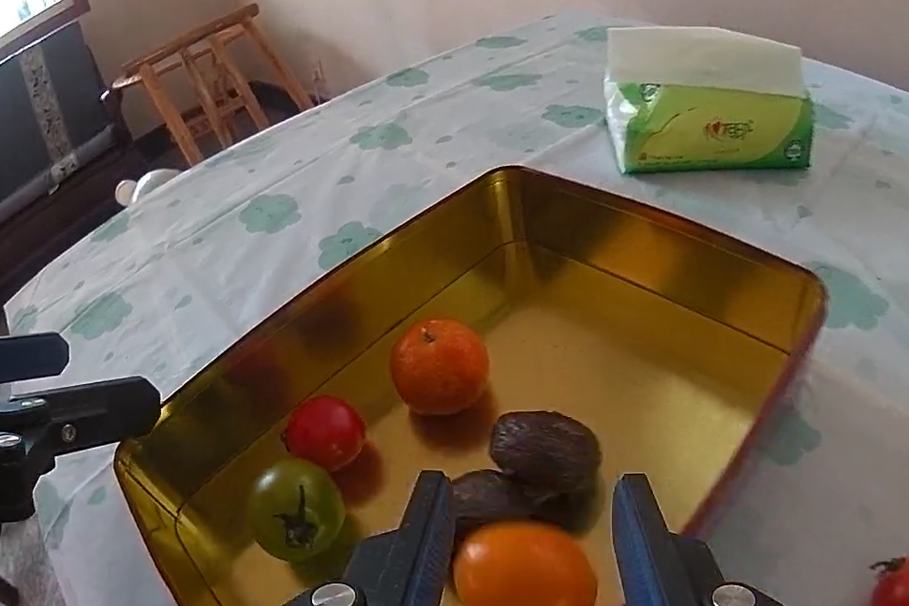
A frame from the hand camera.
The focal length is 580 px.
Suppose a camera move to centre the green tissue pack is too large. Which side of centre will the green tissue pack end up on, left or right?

Left

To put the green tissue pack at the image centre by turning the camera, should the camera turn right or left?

Right

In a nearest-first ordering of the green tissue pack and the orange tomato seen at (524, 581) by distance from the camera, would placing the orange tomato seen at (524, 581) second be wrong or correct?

Wrong

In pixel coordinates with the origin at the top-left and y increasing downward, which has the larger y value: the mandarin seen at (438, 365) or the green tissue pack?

The mandarin

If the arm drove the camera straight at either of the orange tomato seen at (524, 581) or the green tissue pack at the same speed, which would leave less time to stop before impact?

The orange tomato

